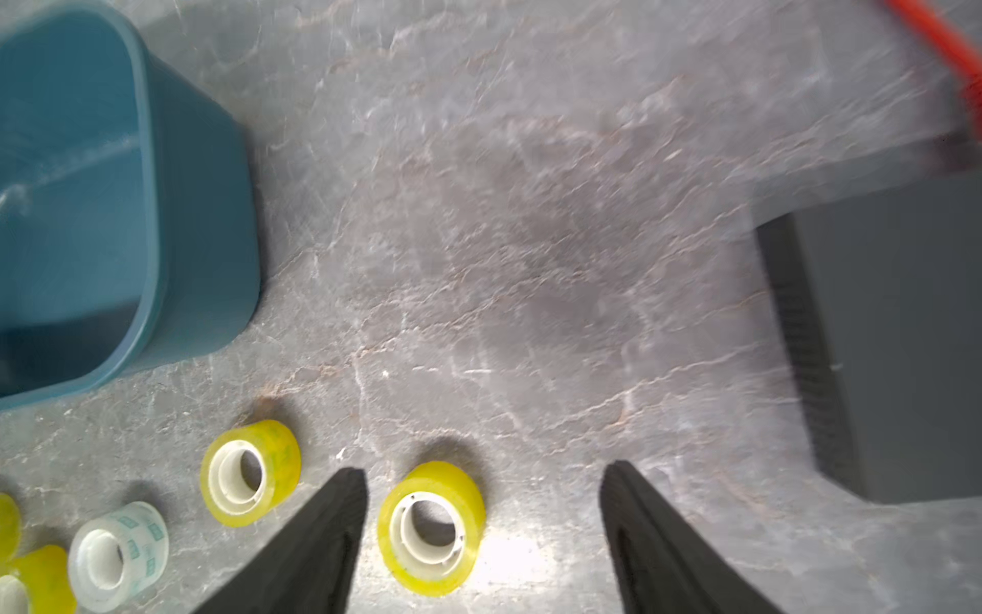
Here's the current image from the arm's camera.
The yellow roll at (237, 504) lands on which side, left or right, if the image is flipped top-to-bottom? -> Left
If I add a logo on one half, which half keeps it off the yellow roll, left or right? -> Right
